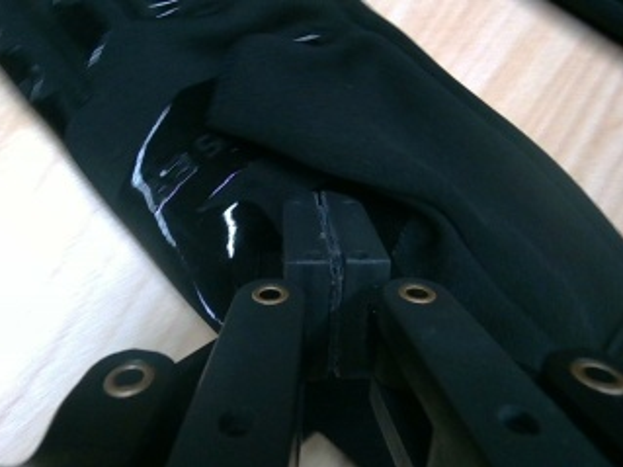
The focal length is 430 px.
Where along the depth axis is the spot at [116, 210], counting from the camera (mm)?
105 mm.
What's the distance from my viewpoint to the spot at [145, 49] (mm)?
117 mm.
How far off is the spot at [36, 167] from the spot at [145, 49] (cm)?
4.5 cm.
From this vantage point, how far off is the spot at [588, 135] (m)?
0.142 m.
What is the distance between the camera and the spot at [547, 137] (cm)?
14.0 cm.
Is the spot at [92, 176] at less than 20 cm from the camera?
Yes.
